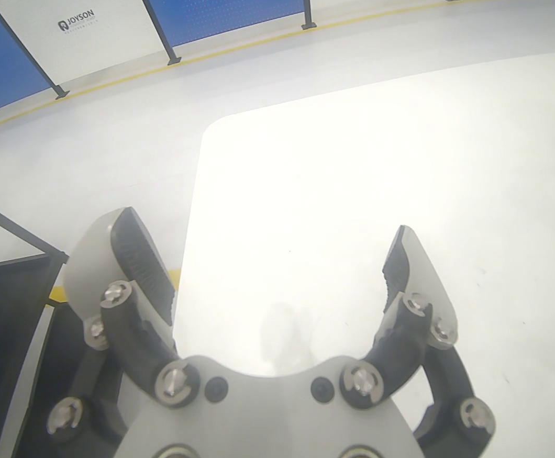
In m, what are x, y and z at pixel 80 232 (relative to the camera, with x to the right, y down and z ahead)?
(-1.249, 0.022, 1.533)

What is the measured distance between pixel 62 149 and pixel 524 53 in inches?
151.76

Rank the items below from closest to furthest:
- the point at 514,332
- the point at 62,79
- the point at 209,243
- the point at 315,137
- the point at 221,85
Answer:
the point at 514,332 → the point at 209,243 → the point at 315,137 → the point at 221,85 → the point at 62,79

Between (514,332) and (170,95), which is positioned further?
(170,95)

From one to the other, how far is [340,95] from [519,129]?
270 mm

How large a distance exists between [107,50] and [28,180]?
1697 mm

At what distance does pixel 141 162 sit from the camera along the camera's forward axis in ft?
5.817

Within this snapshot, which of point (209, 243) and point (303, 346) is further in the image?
point (209, 243)

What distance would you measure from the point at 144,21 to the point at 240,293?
3312 millimetres

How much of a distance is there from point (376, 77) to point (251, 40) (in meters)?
1.574

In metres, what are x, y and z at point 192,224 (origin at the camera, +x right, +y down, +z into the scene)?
(-0.114, -0.006, 0.336)

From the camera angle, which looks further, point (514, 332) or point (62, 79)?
point (62, 79)

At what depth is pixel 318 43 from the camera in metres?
2.235

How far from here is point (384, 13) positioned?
2.351 meters

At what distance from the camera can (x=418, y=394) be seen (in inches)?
7.58

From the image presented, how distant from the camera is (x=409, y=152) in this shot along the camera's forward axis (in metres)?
0.333

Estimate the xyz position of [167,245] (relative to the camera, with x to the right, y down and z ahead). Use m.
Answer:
(-0.595, 0.090, 1.347)

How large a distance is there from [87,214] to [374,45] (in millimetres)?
2589

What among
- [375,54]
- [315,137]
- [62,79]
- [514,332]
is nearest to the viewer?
[514,332]

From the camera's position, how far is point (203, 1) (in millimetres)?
2251

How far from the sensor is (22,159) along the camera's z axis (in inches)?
86.90

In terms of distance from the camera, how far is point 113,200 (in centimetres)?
161.8

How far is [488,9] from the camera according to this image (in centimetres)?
207.3
